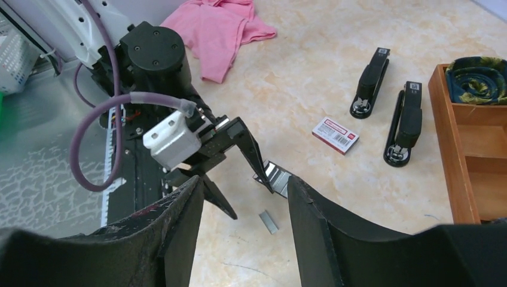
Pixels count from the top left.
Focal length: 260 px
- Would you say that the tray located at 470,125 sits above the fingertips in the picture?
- yes
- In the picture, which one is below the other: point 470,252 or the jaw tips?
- point 470,252
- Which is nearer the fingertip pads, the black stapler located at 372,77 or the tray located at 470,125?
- the black stapler
